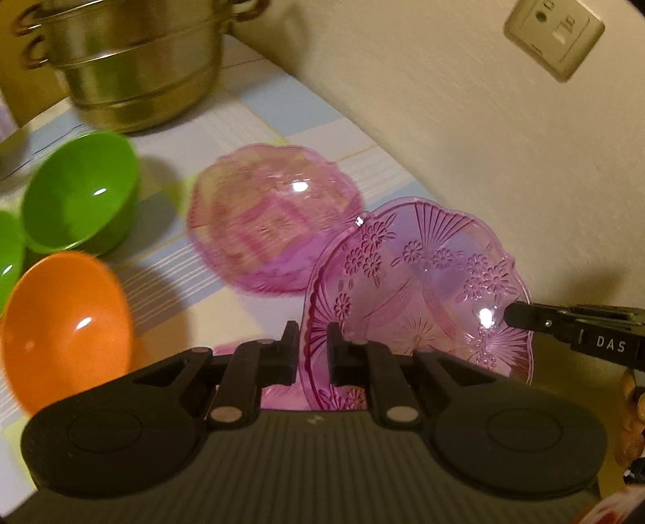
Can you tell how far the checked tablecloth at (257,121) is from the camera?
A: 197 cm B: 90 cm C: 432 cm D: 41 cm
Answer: D
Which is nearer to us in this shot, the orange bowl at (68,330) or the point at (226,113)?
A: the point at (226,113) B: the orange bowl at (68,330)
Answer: B
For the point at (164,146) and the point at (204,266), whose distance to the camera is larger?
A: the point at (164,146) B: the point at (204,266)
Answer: A
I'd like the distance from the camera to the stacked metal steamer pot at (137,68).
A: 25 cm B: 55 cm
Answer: A
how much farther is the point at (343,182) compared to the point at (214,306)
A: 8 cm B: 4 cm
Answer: B
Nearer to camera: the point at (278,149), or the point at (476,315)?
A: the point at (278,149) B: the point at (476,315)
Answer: B
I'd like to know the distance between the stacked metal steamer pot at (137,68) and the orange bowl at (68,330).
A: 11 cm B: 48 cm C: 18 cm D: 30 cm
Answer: D
